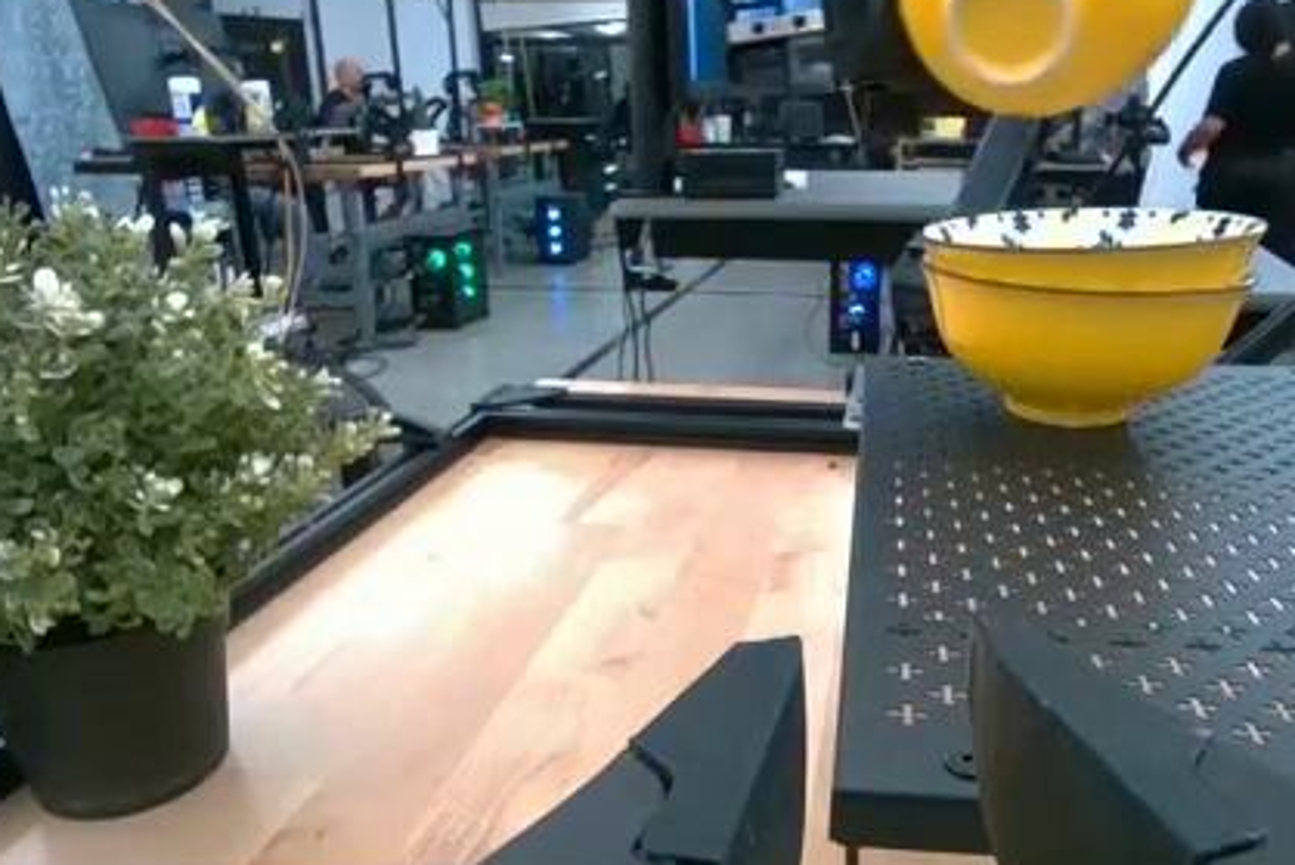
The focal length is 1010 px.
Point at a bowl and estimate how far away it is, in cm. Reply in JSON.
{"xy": [1079, 354], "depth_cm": 36.4}
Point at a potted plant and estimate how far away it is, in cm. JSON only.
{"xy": [63, 451], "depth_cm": 28.9}
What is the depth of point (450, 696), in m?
0.444
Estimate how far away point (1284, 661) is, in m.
0.218
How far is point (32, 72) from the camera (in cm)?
307.4
